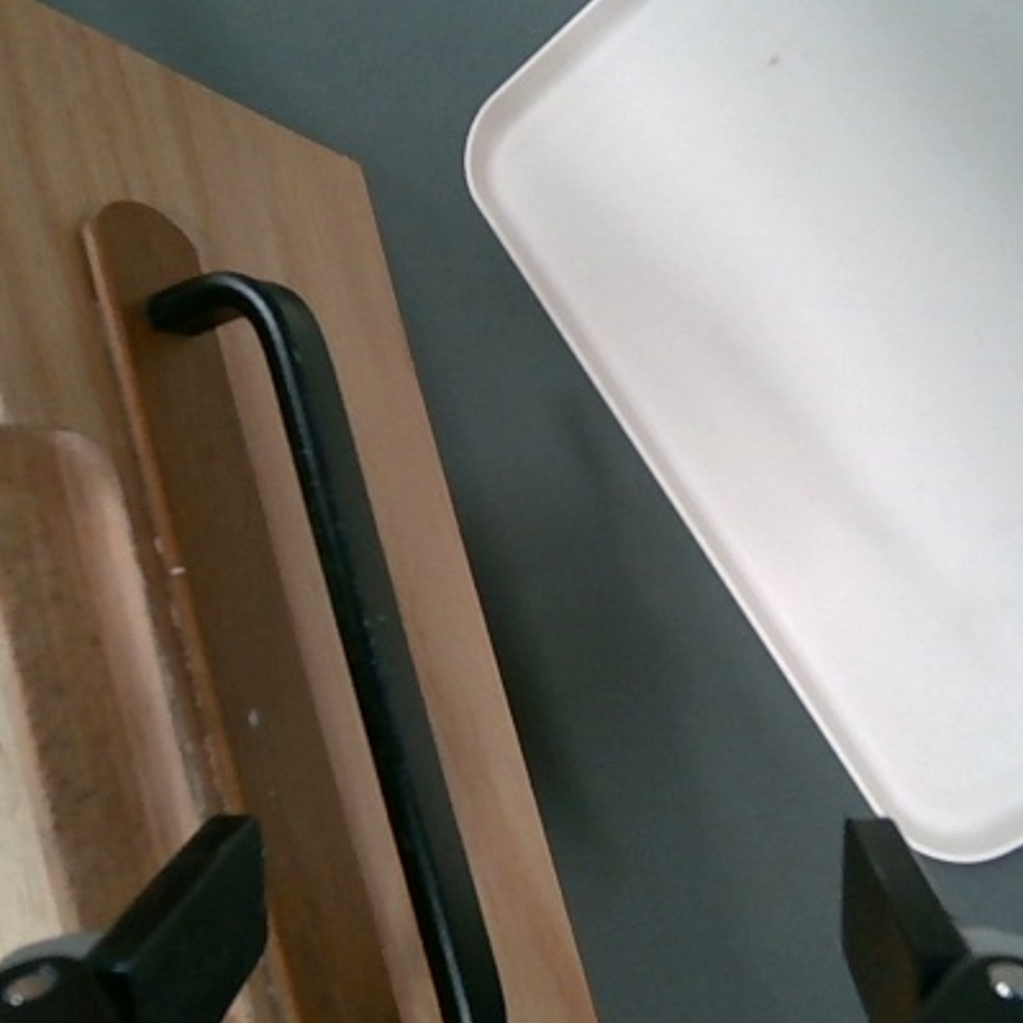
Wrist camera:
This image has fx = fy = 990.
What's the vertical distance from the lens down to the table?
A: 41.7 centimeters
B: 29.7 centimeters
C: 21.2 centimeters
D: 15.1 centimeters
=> A
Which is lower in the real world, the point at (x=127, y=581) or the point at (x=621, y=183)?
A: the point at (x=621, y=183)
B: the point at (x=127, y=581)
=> A
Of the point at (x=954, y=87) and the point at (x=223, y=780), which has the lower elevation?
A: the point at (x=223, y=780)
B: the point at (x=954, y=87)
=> B
